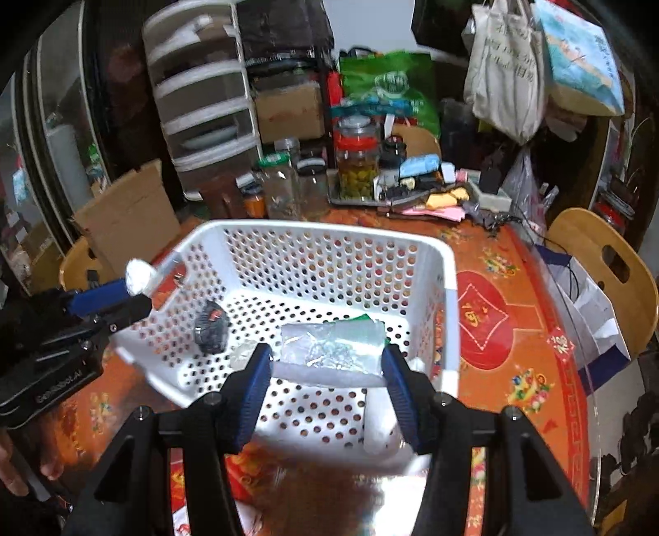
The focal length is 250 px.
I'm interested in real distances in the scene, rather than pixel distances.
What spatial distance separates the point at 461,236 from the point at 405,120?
2.061 feet

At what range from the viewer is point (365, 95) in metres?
0.735

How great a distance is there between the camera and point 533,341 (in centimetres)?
25.8

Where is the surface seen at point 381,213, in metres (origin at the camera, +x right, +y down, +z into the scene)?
(0.113, -0.143, 0.499)

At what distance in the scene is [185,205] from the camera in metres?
0.681

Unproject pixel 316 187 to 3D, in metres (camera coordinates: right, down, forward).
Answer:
(-0.021, -0.188, 0.474)

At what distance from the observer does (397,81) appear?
67.9 centimetres

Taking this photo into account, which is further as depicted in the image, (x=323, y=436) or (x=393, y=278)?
(x=393, y=278)

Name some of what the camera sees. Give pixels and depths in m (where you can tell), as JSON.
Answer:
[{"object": "clear plastic bag", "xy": [333, 349]}, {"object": "orange-red flowered cloth", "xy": [502, 289], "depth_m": 0.331}, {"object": "basket", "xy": [330, 235], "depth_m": 0.269}]

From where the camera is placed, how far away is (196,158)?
475 mm

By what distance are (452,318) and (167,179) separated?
106.8cm

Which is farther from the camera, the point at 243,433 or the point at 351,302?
the point at 351,302

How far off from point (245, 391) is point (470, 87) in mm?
798

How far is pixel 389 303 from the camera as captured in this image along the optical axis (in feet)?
0.983

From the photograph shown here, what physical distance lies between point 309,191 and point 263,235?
221 millimetres

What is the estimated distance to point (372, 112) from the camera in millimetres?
780

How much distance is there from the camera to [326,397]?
24.3cm

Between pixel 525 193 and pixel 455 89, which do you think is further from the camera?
pixel 455 89
